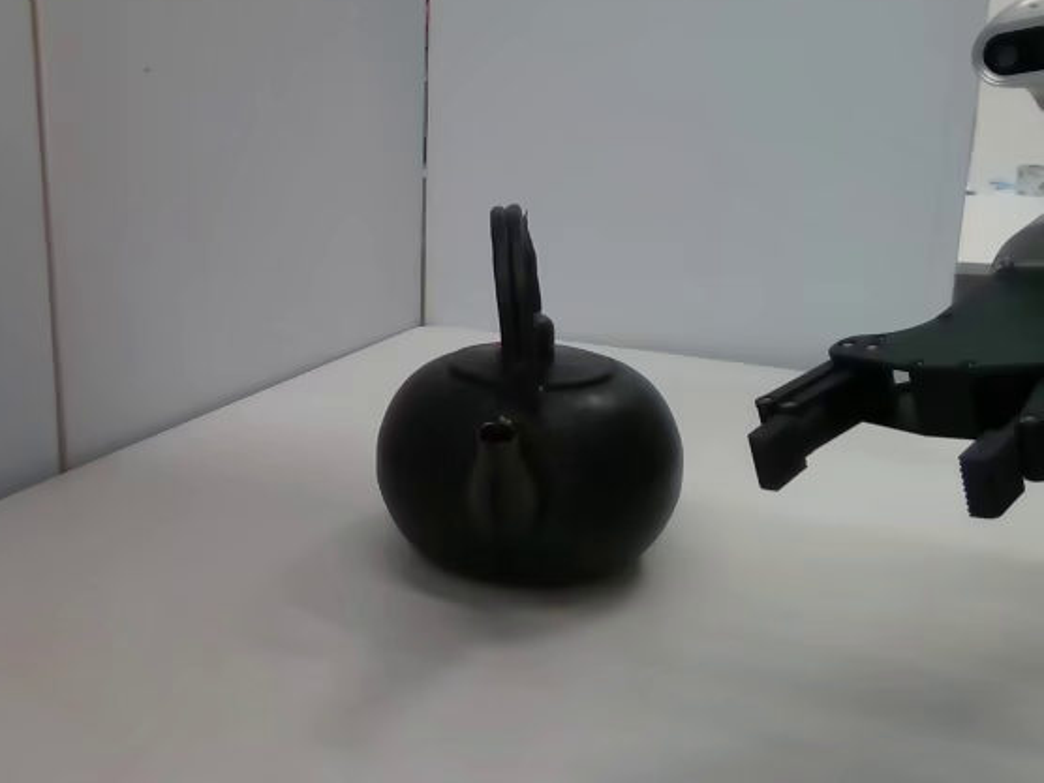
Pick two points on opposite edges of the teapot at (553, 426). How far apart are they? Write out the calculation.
Physical size ~ 12.0 cm
Edge pixels: (432, 362), (679, 493)
Size in the image = sqrt((679 - 432)**2 + (493 - 362)**2) = 280 px
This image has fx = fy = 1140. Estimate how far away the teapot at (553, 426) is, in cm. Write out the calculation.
Distance = focal length * physical size / size in the image = 1140 * 12.0 / 280 = 48.9 cm
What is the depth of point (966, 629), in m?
0.45
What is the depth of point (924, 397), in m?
0.35
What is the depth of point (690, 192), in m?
0.84
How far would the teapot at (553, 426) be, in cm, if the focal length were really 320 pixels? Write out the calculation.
Distance = focal length * physical size / size in the image = 320 * 12.0 / 280 = 13.7 cm
